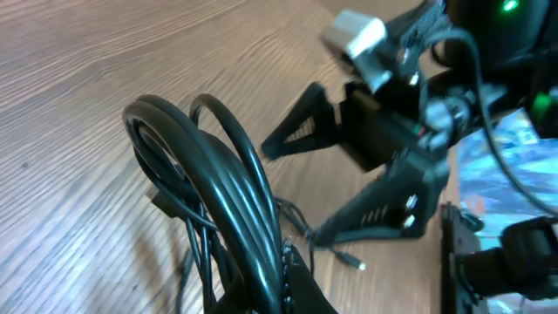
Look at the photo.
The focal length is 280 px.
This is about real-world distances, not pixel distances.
[request] How far is it from the point at (39, 250) over to the point at (445, 113)?
[reply] Approx. 0.338 m.
[request] distance from camera to the point at (94, 187)?
[reply] Approx. 0.274 m.
[request] Is it the point at (445, 113) or the point at (295, 190) that's closer to the camera?
[reply] The point at (445, 113).
[request] Give me the depth of the point at (189, 287).
[reply] Approx. 0.272 m.
